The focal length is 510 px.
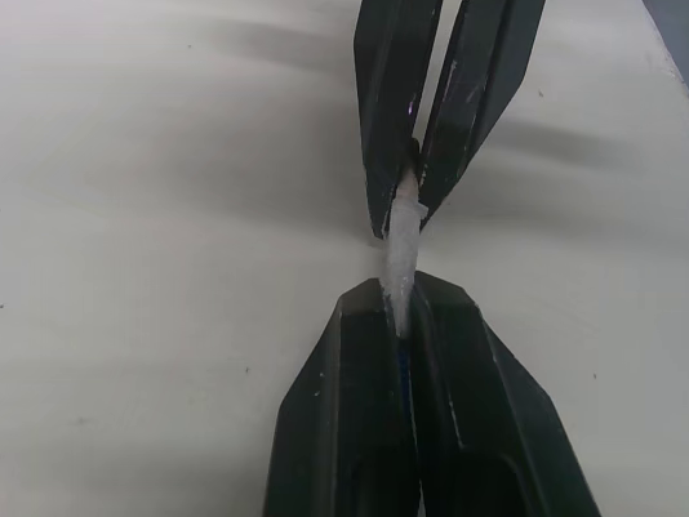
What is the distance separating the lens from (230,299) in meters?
0.10

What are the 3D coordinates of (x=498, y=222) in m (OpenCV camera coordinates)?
(0.034, -0.008, 0.112)

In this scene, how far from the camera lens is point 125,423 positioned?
0.276 ft

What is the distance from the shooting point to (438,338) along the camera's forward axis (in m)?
0.07

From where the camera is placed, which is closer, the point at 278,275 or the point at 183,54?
the point at 278,275

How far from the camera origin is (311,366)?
0.07 meters

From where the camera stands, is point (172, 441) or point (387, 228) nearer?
point (172, 441)

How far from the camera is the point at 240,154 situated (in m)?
0.12

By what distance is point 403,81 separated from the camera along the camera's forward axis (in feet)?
0.32

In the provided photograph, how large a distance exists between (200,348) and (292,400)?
0.097 feet

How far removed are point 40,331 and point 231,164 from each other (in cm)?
5.0

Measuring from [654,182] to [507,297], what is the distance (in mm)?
57

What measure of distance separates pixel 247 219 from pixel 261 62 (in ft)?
0.17

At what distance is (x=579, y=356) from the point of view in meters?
0.10

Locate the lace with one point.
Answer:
(399, 266)

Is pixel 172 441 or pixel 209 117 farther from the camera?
pixel 209 117

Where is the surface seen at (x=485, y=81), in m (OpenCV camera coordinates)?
(0.027, -0.034, 0.096)

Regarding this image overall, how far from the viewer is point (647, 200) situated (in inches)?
4.76
